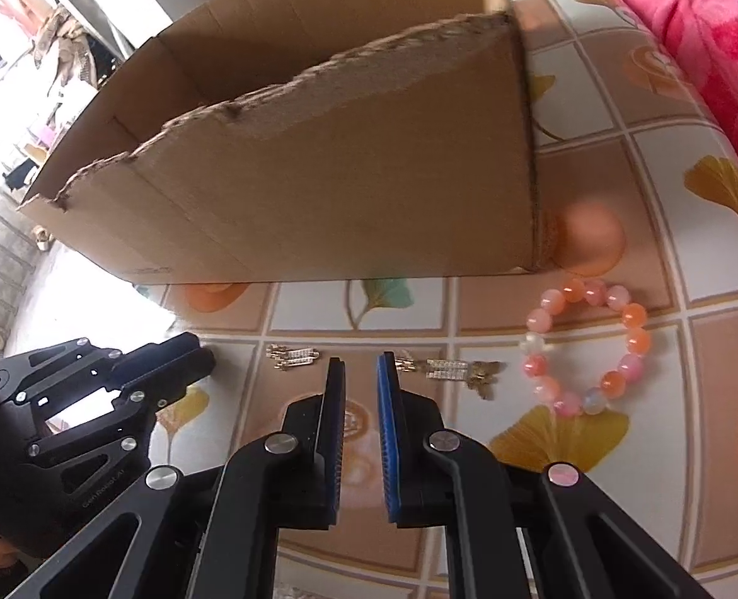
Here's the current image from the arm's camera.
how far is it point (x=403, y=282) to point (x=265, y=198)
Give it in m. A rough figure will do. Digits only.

0.08

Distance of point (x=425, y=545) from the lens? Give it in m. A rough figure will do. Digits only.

0.12

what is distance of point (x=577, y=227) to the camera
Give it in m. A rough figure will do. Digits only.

0.15

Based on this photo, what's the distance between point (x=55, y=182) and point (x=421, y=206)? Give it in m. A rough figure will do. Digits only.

0.26

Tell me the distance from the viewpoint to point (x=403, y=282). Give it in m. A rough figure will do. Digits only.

0.18

